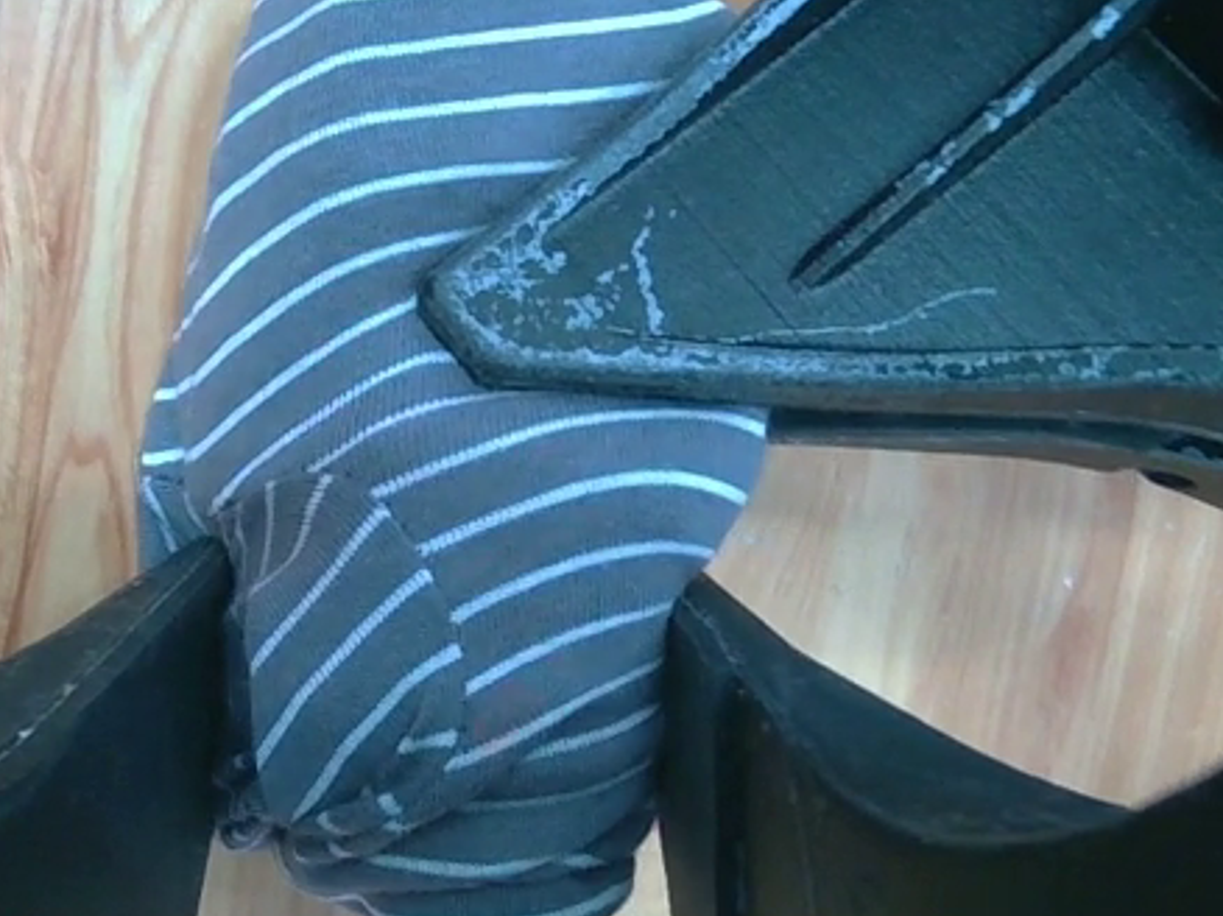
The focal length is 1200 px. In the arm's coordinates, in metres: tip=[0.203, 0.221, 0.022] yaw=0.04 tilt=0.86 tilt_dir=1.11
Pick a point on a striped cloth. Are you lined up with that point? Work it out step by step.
Striped cloth: at (467, 529)
Going straight down, the gripper lands at: (437, 576)
Offset right in the image ≈ -0.011 m (as if seen from straight overhead; perspective puts the point's pixel right of the landing spot)
Offset up in the image ≈ 0.013 m
Image right, in the arm's axes = (cos(yaw), sin(yaw)) = (cos(0.04), sin(0.04)) = (0.999, 0.040)
Image up, in the arm's axes = (-sin(yaw), cos(yaw)) = (-0.040, 0.999)
Move = offset right × image right + offset up × image up = -0.011 × (0.999, 0.040) + 0.013 × (-0.040, 0.999) = (-0.012, 0.013) m
New position = tip + move = (0.203, 0.221) + (-0.012, 0.013) = (0.191, 0.234) m
Distance to move = √((-0.012)² + 0.013²) = 0.018 m
Lined up (within 0.02 m)? 0.018 < 0.02, so yes
